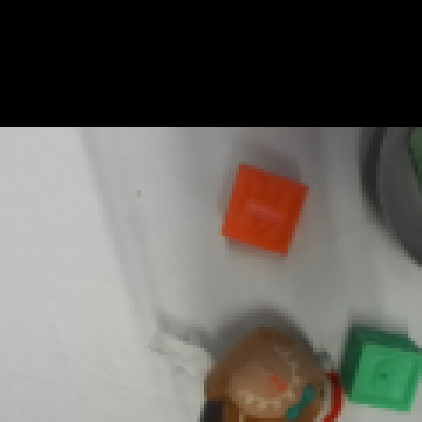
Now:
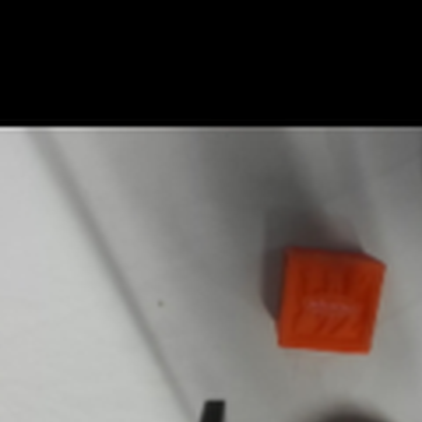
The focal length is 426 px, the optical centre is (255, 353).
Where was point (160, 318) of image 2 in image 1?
[135, 206]
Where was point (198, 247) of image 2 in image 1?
[176, 154]
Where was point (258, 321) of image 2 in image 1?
[212, 225]
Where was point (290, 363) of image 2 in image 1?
[231, 265]
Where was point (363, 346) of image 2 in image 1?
[284, 248]
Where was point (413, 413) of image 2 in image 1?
[319, 326]
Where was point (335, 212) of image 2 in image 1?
[286, 149]
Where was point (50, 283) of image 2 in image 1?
[52, 157]
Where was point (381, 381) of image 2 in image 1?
[299, 294]
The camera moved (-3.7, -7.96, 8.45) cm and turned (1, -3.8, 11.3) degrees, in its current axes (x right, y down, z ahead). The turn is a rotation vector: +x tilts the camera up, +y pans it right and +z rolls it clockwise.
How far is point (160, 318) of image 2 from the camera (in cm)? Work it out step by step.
In image 1: (135, 206)
Lens distortion: small
With the camera's turn undone = (135, 206) rotated by (-1, 3.8, -11.3) degrees = (140, 240)
Shift in y = 240 − 318 = -78 px
Pixels from centre = 240 − 353 = -113 px
Depth = (focal length × move down − pixels from centre × move ahead) ÷ shift = (426 × (-7.96) − (-113) × 8.45) ÷ (-78) = (-3390.96 − (-954.85)) ÷ (-78) = -2436.11 ÷ (-78) = 31.2 cm
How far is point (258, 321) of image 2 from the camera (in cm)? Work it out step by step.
In image 1: (212, 225)
Lens distortion: small
With the camera's turn undone = (212, 225) rotated by (-1, 3.8, -11.3) degrees = (217, 242)
Shift in y = 242 − 321 = -79 px
Pixels from centre = 242 − 353 = -111 px
Depth = (focal length × move down − pixels from centre × move ahead) ÷ shift = (426 × (-7.96) − (-111) × 8.45) ÷ (-79) = (-3390.96 − (-937.95)) ÷ (-79) = -2453.01 ÷ (-79) = 31.1 cm
